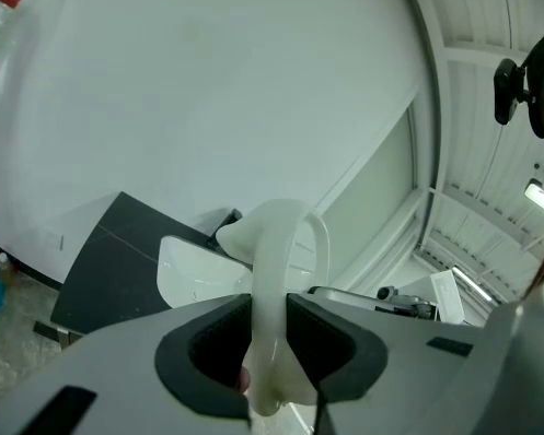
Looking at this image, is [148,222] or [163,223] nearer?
[148,222]

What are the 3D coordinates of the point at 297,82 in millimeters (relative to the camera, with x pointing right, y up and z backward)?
(98, 504, -510)

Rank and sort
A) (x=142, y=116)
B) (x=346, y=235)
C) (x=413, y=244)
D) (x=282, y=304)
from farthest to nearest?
1. (x=413, y=244)
2. (x=346, y=235)
3. (x=142, y=116)
4. (x=282, y=304)

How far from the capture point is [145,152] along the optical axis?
1.385ft

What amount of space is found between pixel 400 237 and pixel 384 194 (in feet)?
5.684

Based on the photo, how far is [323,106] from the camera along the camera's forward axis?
609 millimetres

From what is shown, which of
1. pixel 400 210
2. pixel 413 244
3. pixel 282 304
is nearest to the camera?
pixel 282 304

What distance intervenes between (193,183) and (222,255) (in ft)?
1.024

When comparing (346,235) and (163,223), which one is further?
(346,235)

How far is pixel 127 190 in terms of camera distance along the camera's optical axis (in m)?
0.448

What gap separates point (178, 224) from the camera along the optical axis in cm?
58.3

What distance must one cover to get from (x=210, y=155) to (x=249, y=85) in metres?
0.272

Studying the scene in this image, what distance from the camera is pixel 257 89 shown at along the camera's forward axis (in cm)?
47.3

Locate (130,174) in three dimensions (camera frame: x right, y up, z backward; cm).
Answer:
(-46.3, 14.2, -43.1)

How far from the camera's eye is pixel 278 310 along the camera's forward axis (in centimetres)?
10.3

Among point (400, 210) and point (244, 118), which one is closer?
point (244, 118)

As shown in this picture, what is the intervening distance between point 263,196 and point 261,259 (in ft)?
2.015

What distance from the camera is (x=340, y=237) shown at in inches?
62.50

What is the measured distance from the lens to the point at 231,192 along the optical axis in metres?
0.637

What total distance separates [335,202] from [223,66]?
1085mm

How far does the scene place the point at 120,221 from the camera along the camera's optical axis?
356 millimetres

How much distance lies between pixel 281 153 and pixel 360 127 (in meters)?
0.494

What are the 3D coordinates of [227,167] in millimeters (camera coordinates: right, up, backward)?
(-164, 183, -577)
